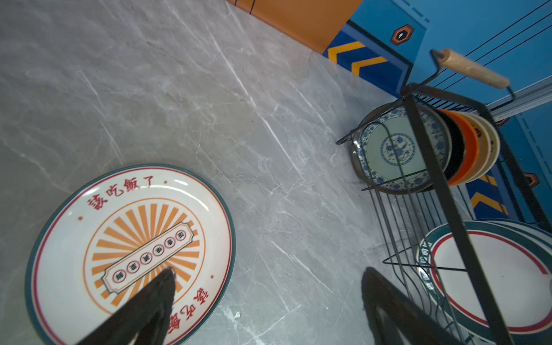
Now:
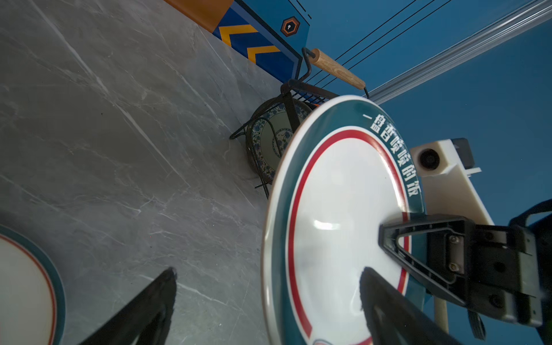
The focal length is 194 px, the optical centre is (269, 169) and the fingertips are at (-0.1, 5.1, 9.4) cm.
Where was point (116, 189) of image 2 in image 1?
[259, 174]
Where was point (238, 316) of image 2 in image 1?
[342, 308]
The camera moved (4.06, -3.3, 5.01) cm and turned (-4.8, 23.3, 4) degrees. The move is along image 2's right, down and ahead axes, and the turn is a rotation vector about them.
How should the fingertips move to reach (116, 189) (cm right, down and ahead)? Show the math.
Same point in image 1: (259, 174)
Lens distortion: small
Without the rotation = (259, 174) rotated by (4.8, -23.3, -4) degrees = (173, 161)
Disparity in x = 173 − 116 = 57 px
Pixels from centre = 173 − 269 = -96 px
Depth = (focal length × move right − pixels from centre × move ahead) / disparity = (194 × 4.06 − (-96) × 5.01) / 57 = (787.64 − (-480.96)) / 57 = 1268.6 / 57 = 22.3 cm
Right of the camera ≈ -17.6 cm
Down from the camera ≈ 2.1 cm
From the fingertips = (right, down, depth) − fingertips = (-17.6, 2.1, 22.3) − (-0.1, 5.1, 9.4) = (-17.5, -3.0, 12.9) cm
Between the fingers? no
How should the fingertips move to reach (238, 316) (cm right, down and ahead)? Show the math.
Same point in image 1: (342, 308)
Lens distortion: small
Without the rotation = (342, 308) rotated by (4.8, -23.3, -4) degrees = (266, 274)
Disparity in y = 274 − 316 = -42 px
Pixels from centre = 274 − 169 = 105 px
Depth = (focal length × move down − pixels from centre × move ahead) / disparity = (194 × (-3.3) − 105 × 5.01) / (-42) = (-640.2 − 526.05) / (-42) = -1166.25 / (-42) = 27.8 cm
Right of the camera ≈ -4.4 cm
Down from the camera ≈ 19.7 cm
From the fingertips = (right, down, depth) − fingertips = (-4.4, 19.7, 27.8) − (-0.1, 5.1, 9.4) = (-4.3, 14.6, 18.4) cm
Between the fingers? no
